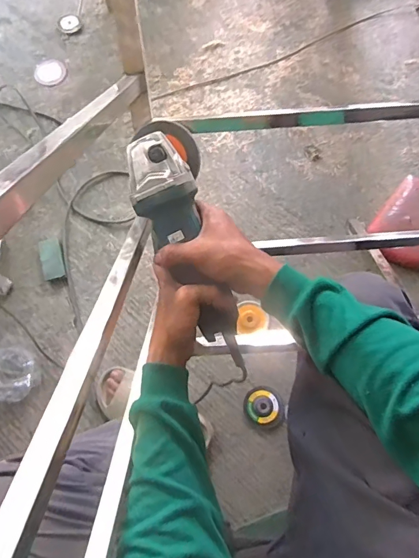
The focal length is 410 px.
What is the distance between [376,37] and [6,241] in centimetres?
134.5

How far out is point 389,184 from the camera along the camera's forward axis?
3.923ft

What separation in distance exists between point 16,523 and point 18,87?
145.1 centimetres

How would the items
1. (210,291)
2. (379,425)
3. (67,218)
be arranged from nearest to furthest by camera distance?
(379,425), (210,291), (67,218)

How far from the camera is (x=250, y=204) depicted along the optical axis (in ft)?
3.901

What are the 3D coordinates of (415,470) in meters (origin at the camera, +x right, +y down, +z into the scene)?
(0.196, 0.182, 0.391)

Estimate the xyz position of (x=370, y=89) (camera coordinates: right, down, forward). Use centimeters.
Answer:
(50.4, -59.6, 128.7)

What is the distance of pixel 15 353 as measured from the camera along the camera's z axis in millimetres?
1047

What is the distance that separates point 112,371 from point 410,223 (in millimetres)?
875

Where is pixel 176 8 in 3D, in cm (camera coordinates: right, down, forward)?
(-11.6, -94.7, 143.5)

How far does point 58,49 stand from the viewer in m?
1.409

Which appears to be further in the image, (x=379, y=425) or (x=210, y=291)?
(x=210, y=291)

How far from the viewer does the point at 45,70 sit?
1.381 metres

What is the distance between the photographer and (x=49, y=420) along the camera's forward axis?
27.6 centimetres

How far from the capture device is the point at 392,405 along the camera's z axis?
382mm

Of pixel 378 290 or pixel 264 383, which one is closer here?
pixel 378 290

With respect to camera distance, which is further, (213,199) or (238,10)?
(238,10)

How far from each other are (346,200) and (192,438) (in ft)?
3.049

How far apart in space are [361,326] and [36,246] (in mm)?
975

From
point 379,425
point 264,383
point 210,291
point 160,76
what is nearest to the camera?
point 379,425

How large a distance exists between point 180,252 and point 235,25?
1274mm

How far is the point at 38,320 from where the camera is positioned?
1.100 m

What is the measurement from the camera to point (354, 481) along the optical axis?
0.439 metres
